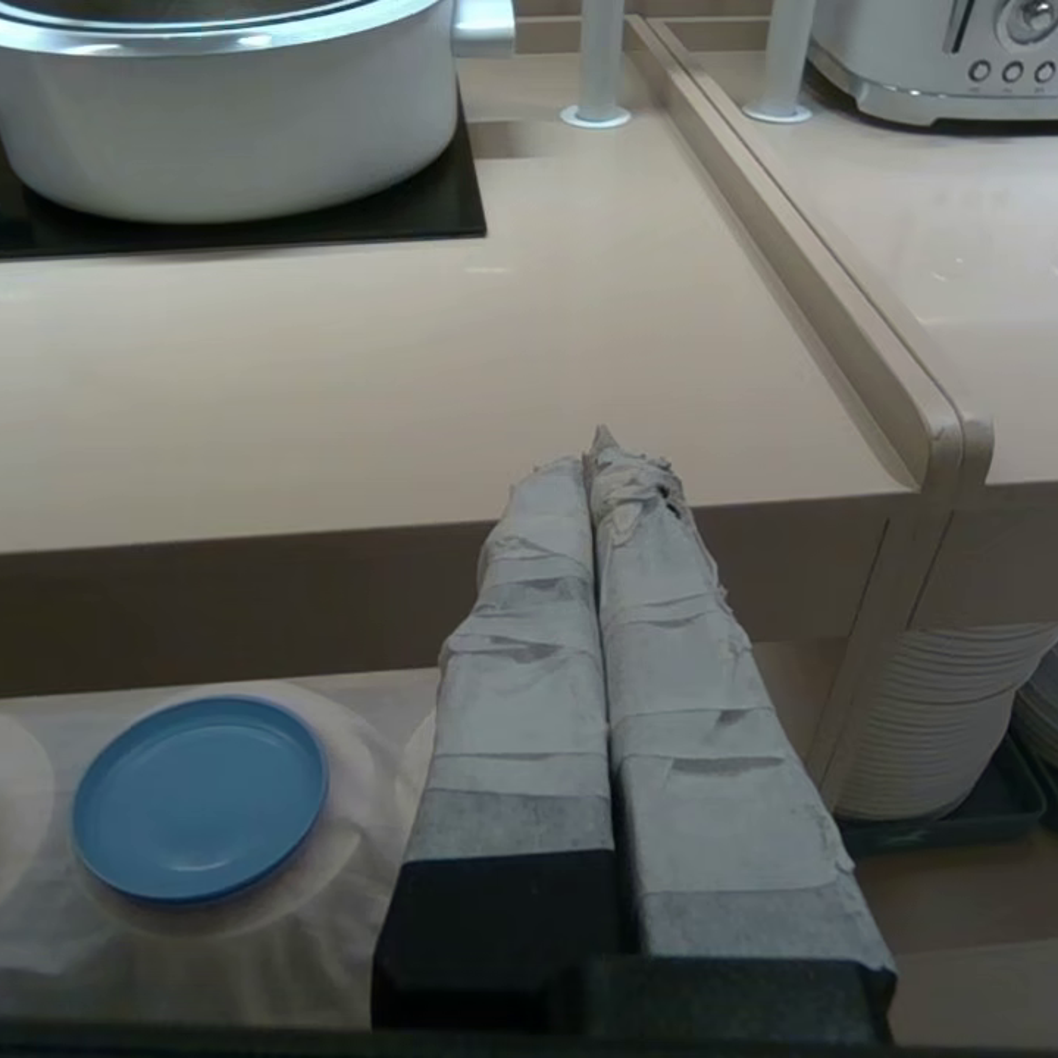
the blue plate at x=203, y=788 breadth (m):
0.19
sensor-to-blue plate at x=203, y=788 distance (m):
0.75
